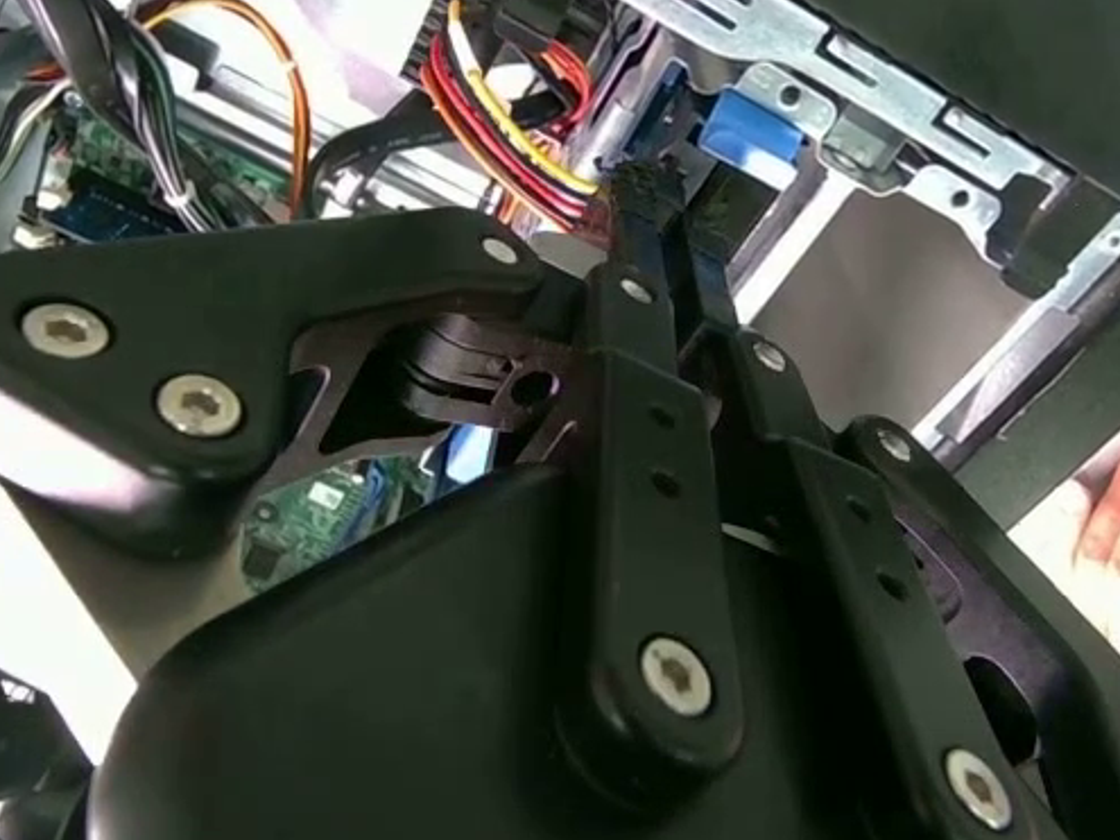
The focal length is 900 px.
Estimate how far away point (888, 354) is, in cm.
22.5
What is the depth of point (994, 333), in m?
0.161
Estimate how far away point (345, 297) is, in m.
0.091
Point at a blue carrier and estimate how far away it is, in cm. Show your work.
Location: (756, 136)
Edges: (707, 115), (798, 162)
Size in the image = √((798 − 707)² + (162 − 115)²) = 102 px
Physical size ≈ 1.7 cm
Distance = focal length × physical size / size in the image = 900 × 1.7 / 102 = 15.0 cm
